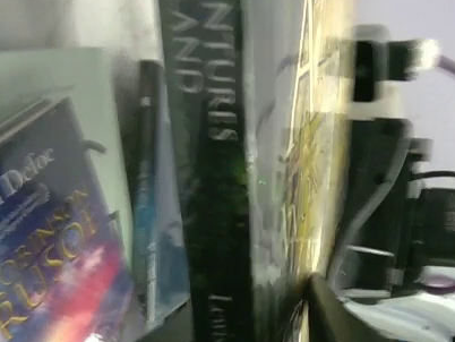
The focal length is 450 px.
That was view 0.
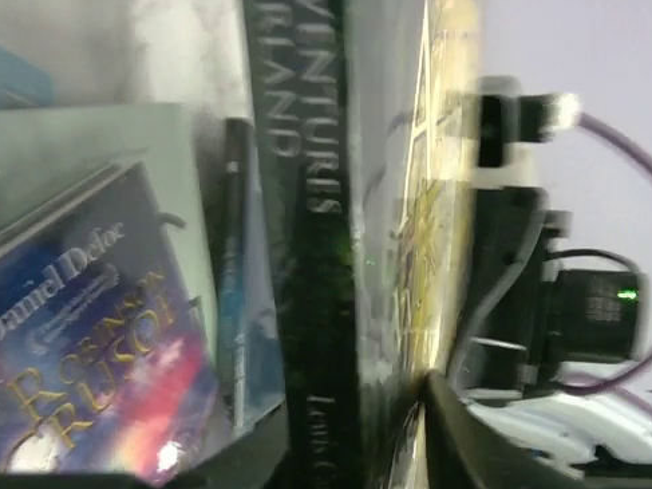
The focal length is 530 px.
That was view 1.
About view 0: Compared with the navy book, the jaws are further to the right in the image.
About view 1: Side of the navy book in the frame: left.
